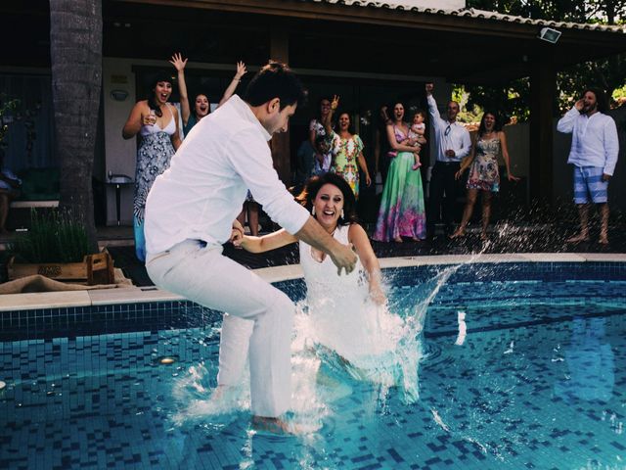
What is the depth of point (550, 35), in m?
9.555
